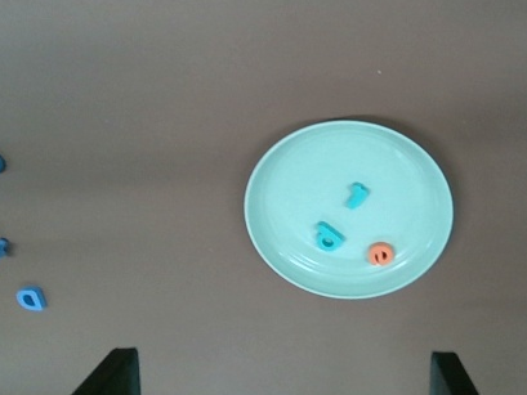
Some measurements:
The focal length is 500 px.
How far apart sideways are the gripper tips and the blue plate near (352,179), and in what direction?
4.3 centimeters right.
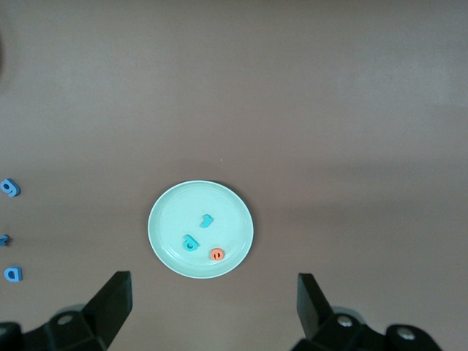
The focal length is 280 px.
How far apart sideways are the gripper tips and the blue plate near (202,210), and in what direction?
5.0 centimeters left.
